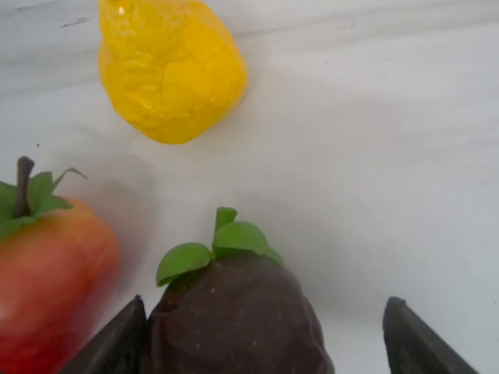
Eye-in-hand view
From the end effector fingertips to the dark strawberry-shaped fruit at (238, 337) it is 2.6 cm.
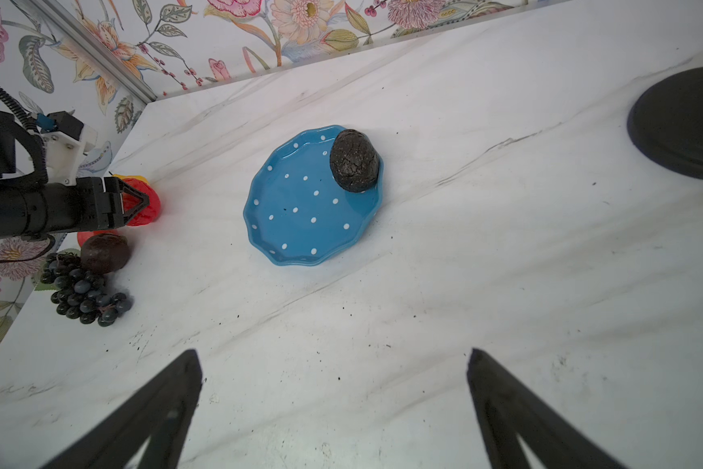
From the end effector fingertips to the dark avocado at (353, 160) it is 23.0 cm.
